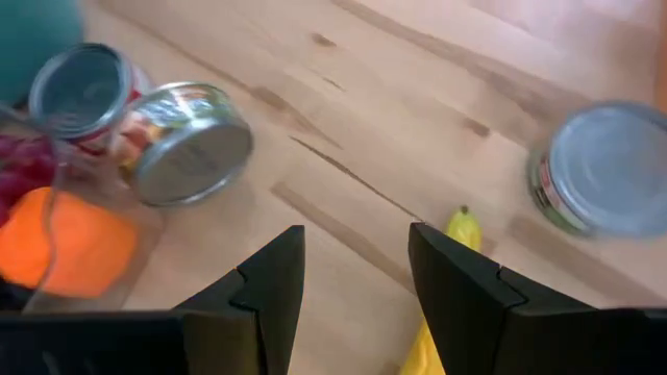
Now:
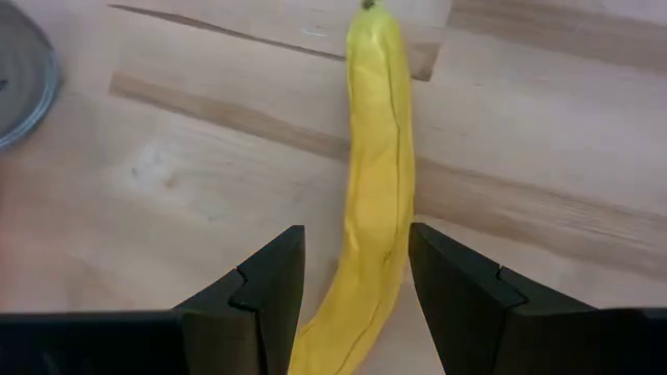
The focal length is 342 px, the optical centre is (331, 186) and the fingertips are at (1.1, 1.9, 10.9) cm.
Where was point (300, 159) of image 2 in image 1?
[388, 284]
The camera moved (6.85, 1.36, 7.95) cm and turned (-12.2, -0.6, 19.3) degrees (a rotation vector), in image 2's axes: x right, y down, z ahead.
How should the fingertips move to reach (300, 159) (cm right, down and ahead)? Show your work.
Match in image 1: (388, 284)
Lens distortion: small
Without the rotation = (388, 284) rotated by (12.2, 0.6, -19.3) degrees = (406, 186)
Disparity in x = 406 - 300 = 106 px
Pixels from centre = 406 - 331 = 75 px
Depth = (focal length · move right - pixels from centre · move ahead) / disparity = (342 · 6.85 - 75 · 7.95) / 106 = (2342.7 - 596.25) / 106 = 1746.45 / 106 = 16.5 cm
Right of the camera = (x - centre x) · depth / focal length = (300 - 331) · 16.5 / 342 = -1.5 cm
Down from the camera = (y - centre y) · depth / focal length = (159 - 186) · 16.5 / 342 = -1.3 cm
From the fingertips = (right, down, depth) - fingertips = (-1.5, -1.3, 16.5) - (1.1, 1.9, 10.9) = (-2.6, -3.2, 5.6) cm
If I closed now, would that point be between the fingertips? no
